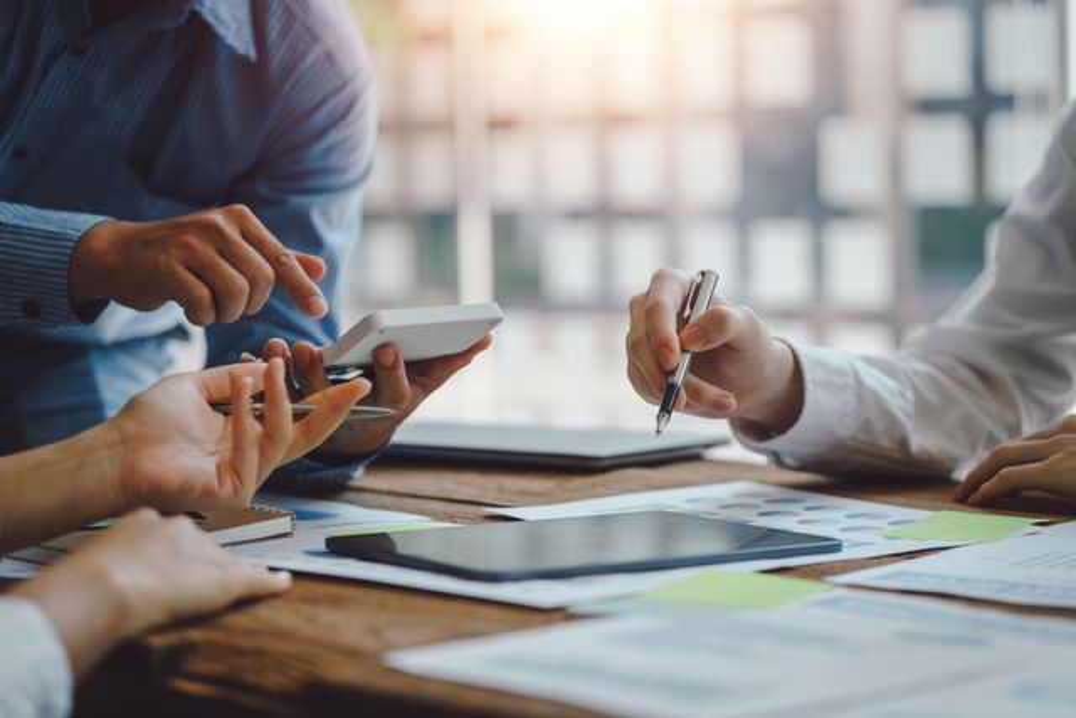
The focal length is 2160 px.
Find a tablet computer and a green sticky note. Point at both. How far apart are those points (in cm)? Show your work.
Tablet computer: pixel (577, 547), depth ≈ 119.2 cm
Green sticky note: pixel (737, 589), depth ≈ 110.3 cm
Offset across the image ≈ 8.1 cm
Depth offset = 119.2 − 110.3 = 8.9 cm
Straight-line distance = √(offset across the image² + depth offset²) = √(8.1² + 8.9²) = 12.0 cm
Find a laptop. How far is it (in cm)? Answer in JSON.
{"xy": [543, 446], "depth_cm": 163.2}
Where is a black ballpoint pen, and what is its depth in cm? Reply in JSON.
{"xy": [685, 357], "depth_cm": 141.0}
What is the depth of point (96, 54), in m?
1.65
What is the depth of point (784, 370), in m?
1.49
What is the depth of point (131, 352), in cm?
184.1
